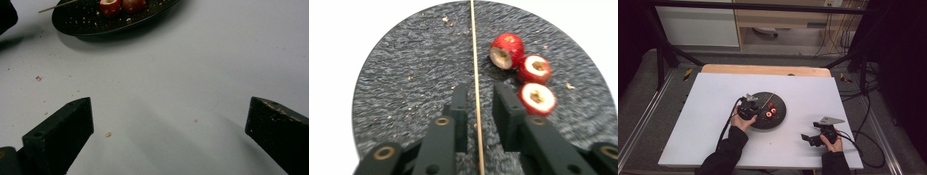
the plate at (84, 24) vs point (78, 164) nearer: Point (78, 164).
point (210, 44) camera depth: 6.3 in.
camera range to point (40, 19): 11.3 in.
point (283, 74) distance to camera: 4.9 in.
distance from camera to point (137, 146): 4.5 in.
